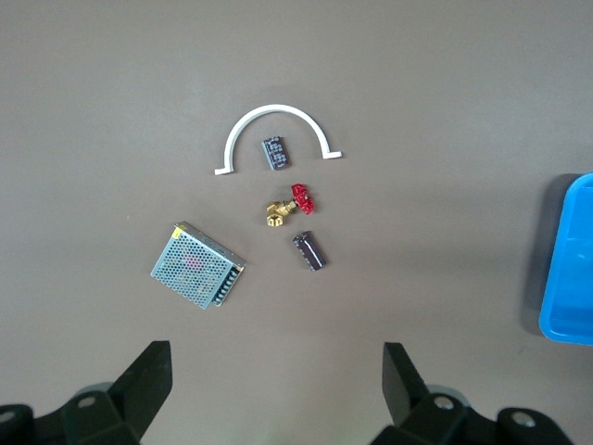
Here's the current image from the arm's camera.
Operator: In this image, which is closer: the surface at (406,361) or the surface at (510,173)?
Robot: The surface at (406,361)
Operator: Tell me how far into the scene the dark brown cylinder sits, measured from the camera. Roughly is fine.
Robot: 23 inches
